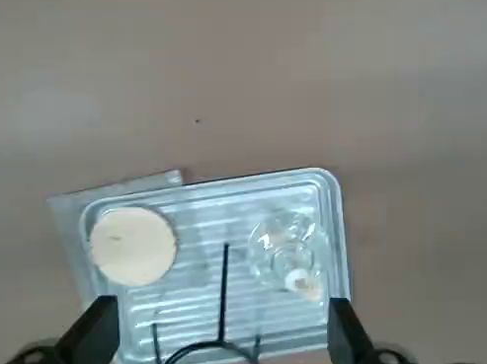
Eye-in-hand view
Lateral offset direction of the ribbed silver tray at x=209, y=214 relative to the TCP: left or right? Pretty sure it's left.
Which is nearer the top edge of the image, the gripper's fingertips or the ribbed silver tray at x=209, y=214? The ribbed silver tray at x=209, y=214 is closer to the top edge than the gripper's fingertips.
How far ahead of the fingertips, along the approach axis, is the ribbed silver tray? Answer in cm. Something like 23.3 centimetres.
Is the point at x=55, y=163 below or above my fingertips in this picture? The point at x=55, y=163 appears above the fingertips in the picture.
